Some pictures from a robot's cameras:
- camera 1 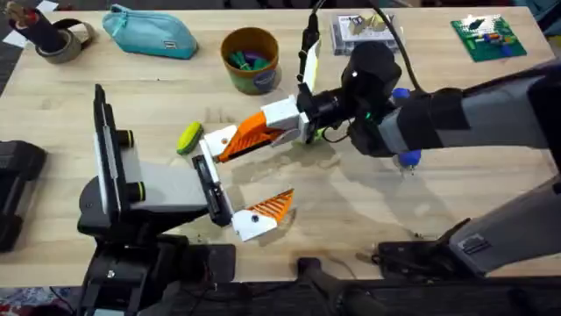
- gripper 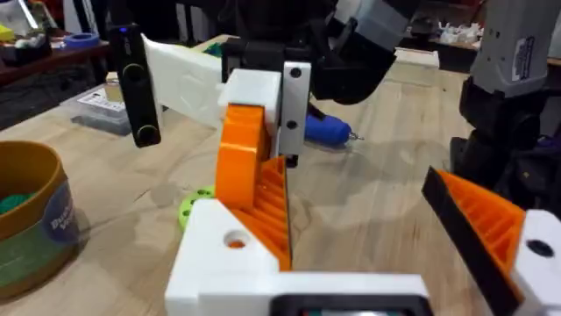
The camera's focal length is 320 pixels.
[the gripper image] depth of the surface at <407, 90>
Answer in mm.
Looks like 723 millimetres.
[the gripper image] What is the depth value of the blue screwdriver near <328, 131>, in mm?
The blue screwdriver near <328, 131> sits about 500 millimetres away.
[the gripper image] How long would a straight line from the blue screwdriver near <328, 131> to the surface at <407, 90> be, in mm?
About 329 millimetres apart.
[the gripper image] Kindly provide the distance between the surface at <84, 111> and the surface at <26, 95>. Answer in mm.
2364 millimetres
